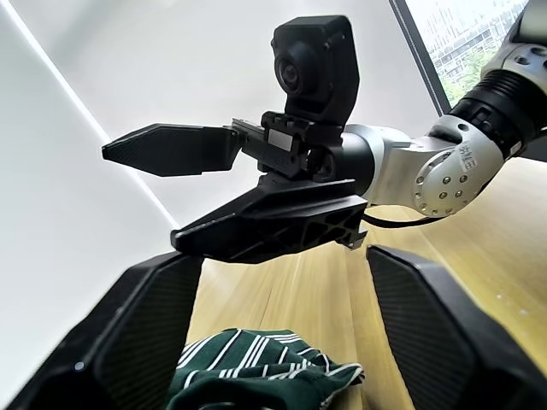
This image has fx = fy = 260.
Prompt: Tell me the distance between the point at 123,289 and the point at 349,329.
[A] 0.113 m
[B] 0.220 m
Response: B

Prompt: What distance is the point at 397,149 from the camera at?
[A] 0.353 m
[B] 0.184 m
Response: B

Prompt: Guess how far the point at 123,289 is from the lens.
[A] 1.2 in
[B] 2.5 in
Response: B

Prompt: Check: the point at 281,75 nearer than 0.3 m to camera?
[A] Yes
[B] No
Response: A

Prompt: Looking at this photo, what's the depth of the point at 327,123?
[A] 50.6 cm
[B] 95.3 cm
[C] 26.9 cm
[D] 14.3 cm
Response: D

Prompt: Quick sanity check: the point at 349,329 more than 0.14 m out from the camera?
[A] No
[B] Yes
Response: B

